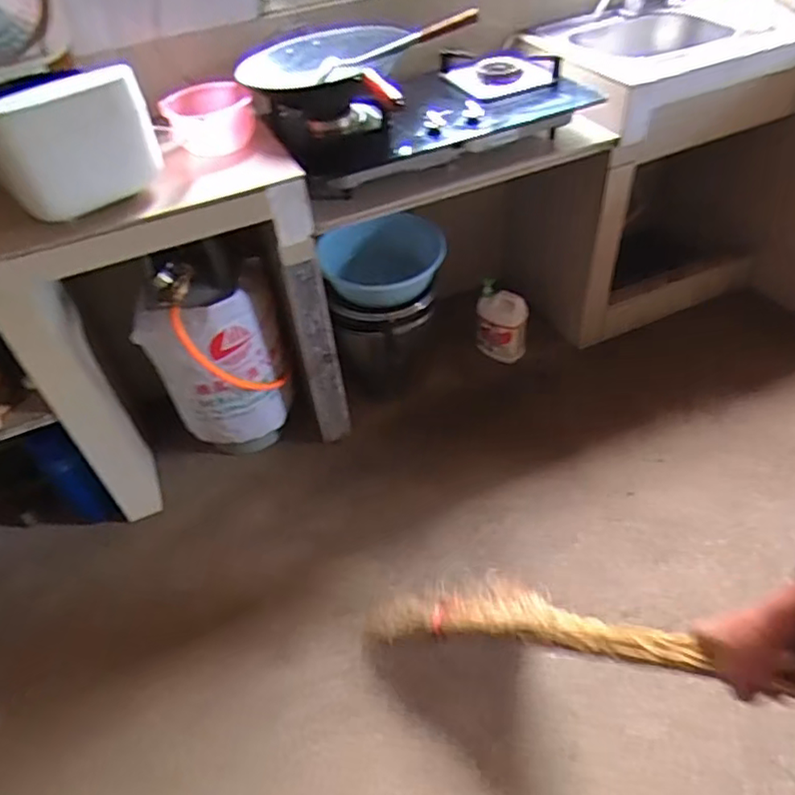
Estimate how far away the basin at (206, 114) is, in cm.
124.9
